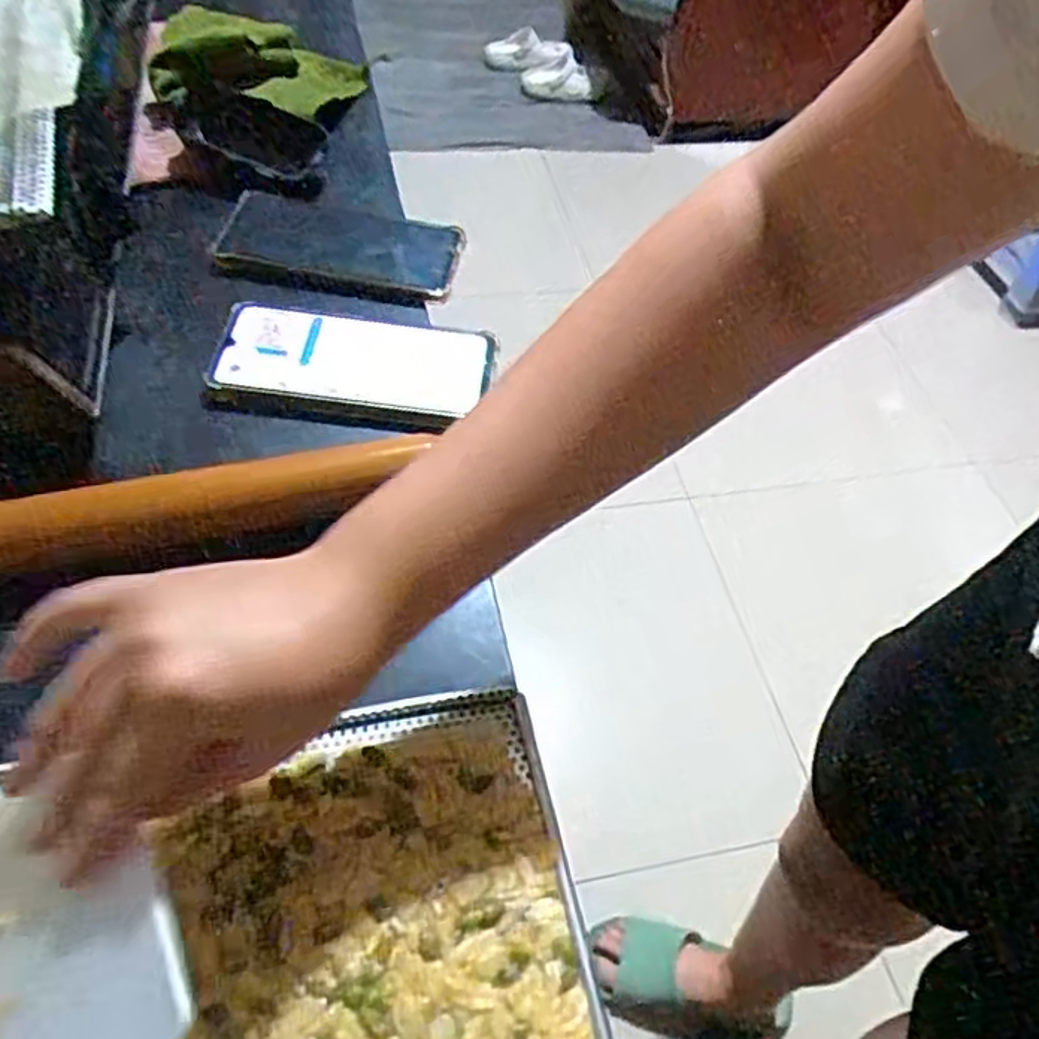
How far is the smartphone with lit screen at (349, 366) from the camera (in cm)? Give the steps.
Endpoints: (216, 351), (486, 387)
True size ~ 16.9 cm
Size in pixels = sqrt((486 - 216)**2 + (387 - 351)**2) = 272 px
Focal length ~ 850 px
Distance from the camera = focal length * true size / size in pixels = 850 * 16.9 / 272 = 52.8 cm
